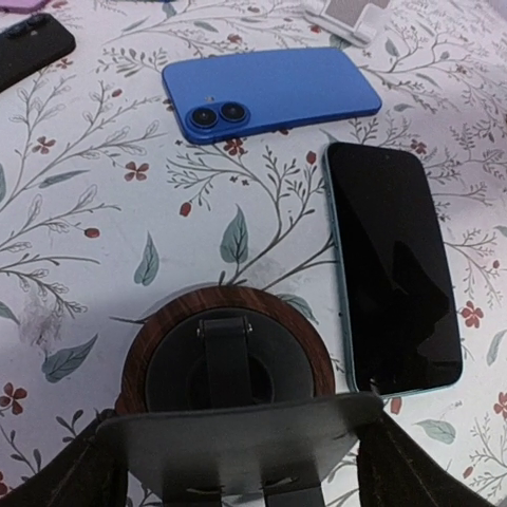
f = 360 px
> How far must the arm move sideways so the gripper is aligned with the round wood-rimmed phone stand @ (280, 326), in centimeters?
1.6 centimetres to the right.
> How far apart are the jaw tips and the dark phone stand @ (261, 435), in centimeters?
2.2 centimetres.
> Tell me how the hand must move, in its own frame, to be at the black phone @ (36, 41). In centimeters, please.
15.5 centimetres to the left, 13.7 centimetres up and 19.4 centimetres forward.
